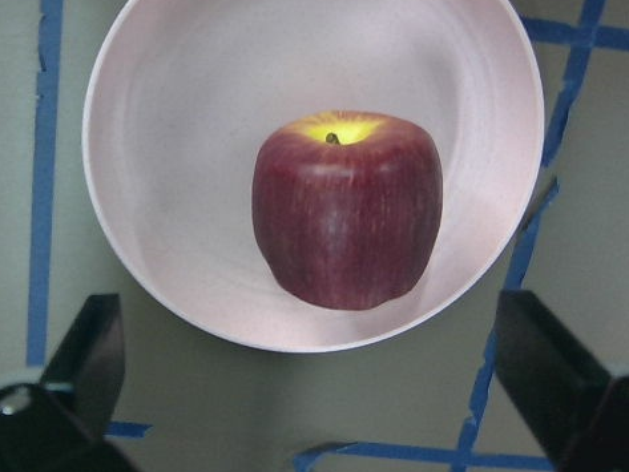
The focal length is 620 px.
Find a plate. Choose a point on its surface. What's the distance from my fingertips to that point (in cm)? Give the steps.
Where the fingertips would meet: pixel (306, 309), depth ≈ 15.9 cm
Plate: pixel (297, 11), depth ≈ 27.0 cm
Forward = object depth - fingertip depth = 27.0 - 15.9 = 11.1 cm
Right of the fingertips ≈ 0.4 cm
Down from the fingertips ≈ -10.3 cm
Distance = sqrt(forward^2 + right^2 + down^2) = sqrt(11.1^2 + 0.4^2 + (-10.3)^2) = 15.1 cm
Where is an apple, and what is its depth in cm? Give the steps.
Pixel: (347, 186)
Opposite edges: (251, 210), (440, 210)
Apparent size = 440 - 251 = 189 px
Physical size ≈ 7.2 cm
Distance from the camera = focal length * physical size / apparent size = 620 * 7.2 / 189 = 23.6 cm
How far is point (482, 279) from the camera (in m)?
0.317
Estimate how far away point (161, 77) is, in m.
0.274
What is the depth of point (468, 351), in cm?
33.0
